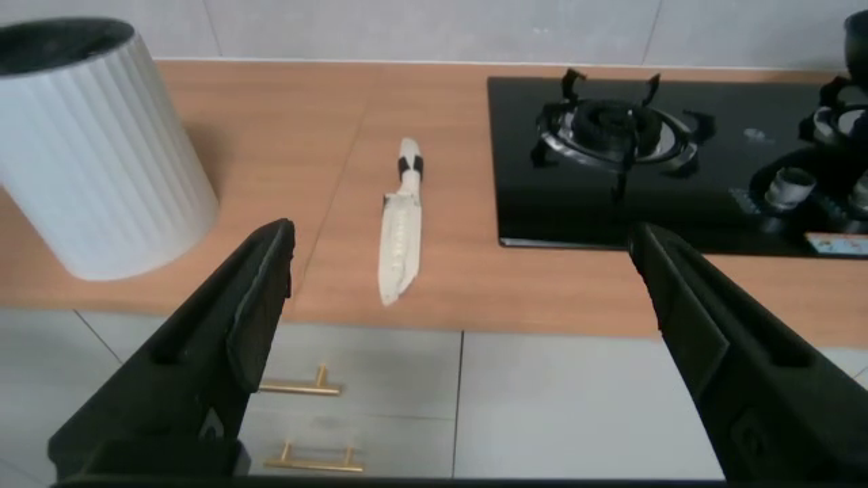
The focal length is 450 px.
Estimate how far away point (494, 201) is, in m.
0.509
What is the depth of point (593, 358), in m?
0.482
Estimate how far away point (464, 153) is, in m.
0.574
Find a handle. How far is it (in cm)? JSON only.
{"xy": [330, 391], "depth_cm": 54.8}
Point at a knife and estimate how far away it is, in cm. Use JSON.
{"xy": [402, 204], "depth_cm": 48.1}
